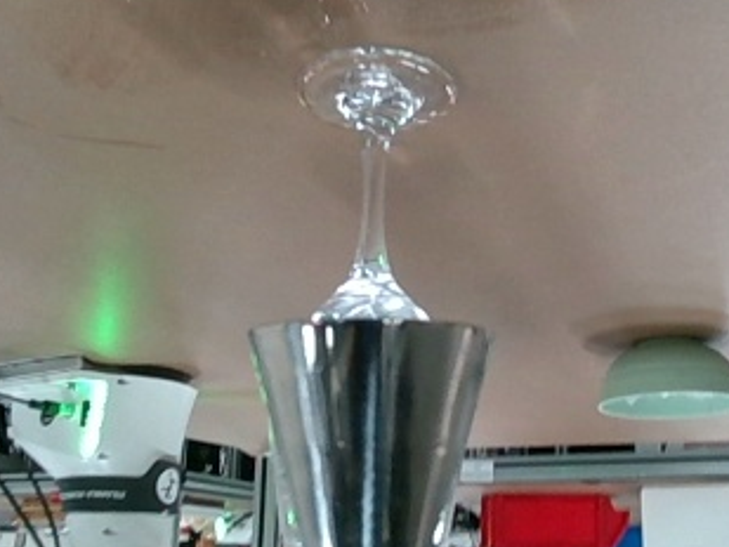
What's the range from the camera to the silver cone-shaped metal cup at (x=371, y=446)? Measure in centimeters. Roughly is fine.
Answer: 13 cm or so.
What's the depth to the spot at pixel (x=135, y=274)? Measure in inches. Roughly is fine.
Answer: Roughly 26 in from the viewpoint.
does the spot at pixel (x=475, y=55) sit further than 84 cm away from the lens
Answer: No
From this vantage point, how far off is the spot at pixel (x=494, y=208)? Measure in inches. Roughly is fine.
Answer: 21 in from the camera.
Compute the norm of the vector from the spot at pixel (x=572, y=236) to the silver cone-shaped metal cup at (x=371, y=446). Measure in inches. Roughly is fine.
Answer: That's roughly 18 in.
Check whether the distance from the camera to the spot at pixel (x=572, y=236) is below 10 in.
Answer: No
